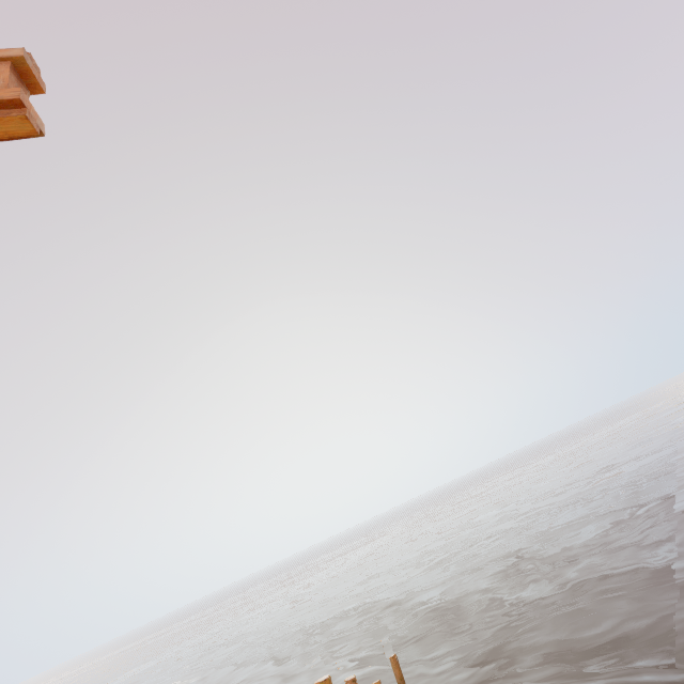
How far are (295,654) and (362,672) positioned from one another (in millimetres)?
8870

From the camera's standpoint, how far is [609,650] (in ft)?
26.7

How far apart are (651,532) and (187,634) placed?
261 feet

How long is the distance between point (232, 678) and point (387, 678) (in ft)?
48.9

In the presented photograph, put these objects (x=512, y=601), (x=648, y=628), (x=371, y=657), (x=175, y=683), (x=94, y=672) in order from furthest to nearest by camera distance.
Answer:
(x=94, y=672) → (x=175, y=683) → (x=371, y=657) → (x=512, y=601) → (x=648, y=628)

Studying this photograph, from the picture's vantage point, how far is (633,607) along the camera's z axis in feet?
30.7

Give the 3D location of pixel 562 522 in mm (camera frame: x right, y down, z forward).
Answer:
(13562, 11066, 21016)

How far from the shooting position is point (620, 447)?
42.4 metres

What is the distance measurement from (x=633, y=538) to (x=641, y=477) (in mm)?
12333

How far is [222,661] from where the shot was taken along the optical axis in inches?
1050

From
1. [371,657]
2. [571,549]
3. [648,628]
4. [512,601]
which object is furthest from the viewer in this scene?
[571,549]

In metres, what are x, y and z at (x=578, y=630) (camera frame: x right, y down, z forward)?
(6.56, 7.98, 9.48)

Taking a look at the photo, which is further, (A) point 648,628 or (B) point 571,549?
(B) point 571,549

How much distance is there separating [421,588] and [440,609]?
5.74 metres

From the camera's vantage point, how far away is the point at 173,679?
28531 millimetres

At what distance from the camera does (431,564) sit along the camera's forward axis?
1032 inches

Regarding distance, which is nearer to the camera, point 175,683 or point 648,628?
point 648,628

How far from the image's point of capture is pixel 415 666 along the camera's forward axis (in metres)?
11.7

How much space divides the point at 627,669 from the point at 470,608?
829 cm

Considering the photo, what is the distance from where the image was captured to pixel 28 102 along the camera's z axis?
8.48ft

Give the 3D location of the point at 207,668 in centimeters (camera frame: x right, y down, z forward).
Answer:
(-1039, 2530, 2650)

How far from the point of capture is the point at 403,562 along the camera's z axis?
32.7m

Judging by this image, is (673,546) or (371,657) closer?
(673,546)
